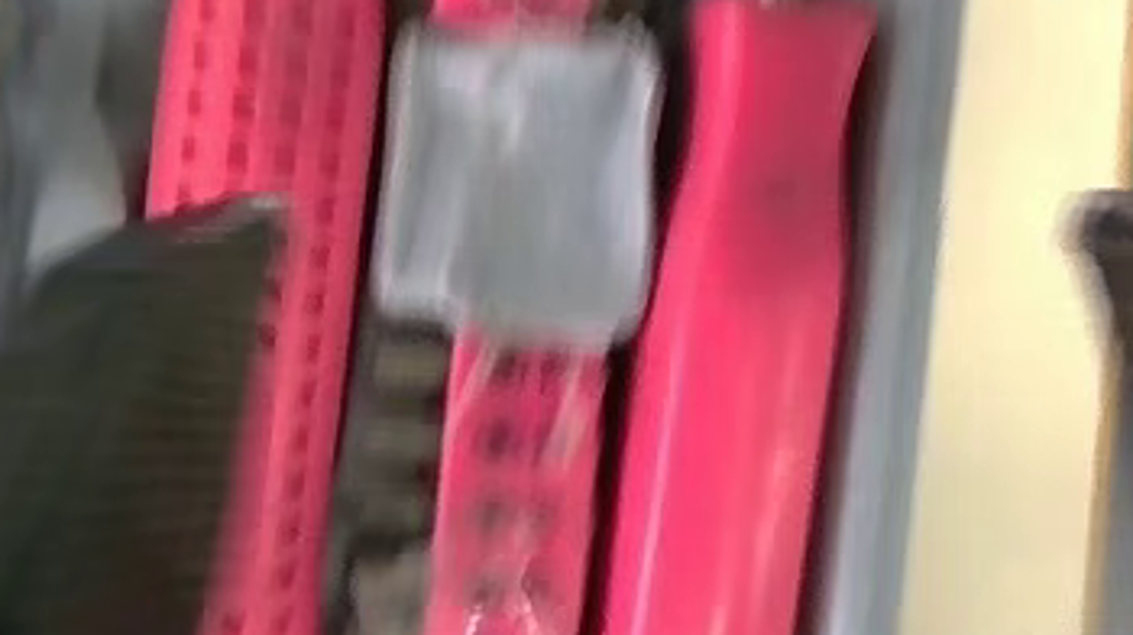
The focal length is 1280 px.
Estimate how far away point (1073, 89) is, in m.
0.167
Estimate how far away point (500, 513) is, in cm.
13.1
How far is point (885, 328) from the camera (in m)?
0.139
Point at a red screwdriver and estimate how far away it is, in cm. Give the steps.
Pixel: (729, 406)
Opposite edges: (693, 76), (850, 100)
Span in the image = √((850 - 693)² + (100 - 76)²) = 159 px
Physical span ≈ 1.7 cm
Distance from the camera = focal length · physical span / span in the image = 1280 · 1.7 / 159 = 13.7 cm
